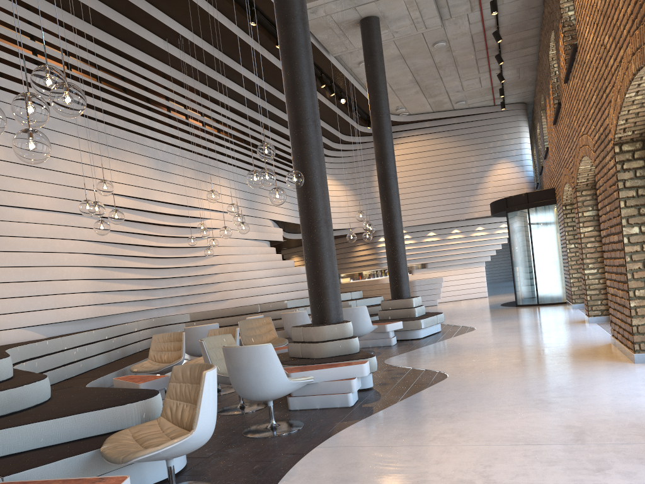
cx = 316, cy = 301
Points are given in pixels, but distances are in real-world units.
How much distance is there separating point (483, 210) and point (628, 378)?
44.9 feet

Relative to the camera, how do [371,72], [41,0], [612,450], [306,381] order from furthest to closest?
[371,72] → [41,0] → [306,381] → [612,450]

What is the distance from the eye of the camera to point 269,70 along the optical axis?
11.8 metres

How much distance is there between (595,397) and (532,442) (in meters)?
1.26

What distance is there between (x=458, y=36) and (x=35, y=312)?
10.3 m

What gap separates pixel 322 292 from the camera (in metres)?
6.35

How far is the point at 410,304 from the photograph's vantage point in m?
10.3

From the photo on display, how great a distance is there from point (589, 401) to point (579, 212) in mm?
5654

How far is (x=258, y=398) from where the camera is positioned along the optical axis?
451cm

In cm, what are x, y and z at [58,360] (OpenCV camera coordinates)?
(-308, 70, 664)

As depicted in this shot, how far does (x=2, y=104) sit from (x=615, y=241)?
724 cm

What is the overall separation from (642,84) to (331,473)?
13.2ft

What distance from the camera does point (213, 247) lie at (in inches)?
377

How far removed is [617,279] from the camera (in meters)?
6.10

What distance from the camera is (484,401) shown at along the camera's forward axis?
4.78 metres

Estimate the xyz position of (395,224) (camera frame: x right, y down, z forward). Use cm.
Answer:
(149, -146, 1046)

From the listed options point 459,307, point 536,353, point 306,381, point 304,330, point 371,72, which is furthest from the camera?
point 459,307

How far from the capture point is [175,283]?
10590 millimetres

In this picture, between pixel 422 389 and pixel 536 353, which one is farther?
pixel 536 353

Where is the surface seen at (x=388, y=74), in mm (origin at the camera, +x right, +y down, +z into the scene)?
(1801, -5665, 13839)

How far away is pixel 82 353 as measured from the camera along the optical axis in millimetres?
7314

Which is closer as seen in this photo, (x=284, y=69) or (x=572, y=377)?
(x=572, y=377)

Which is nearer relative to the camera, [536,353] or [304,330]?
[304,330]
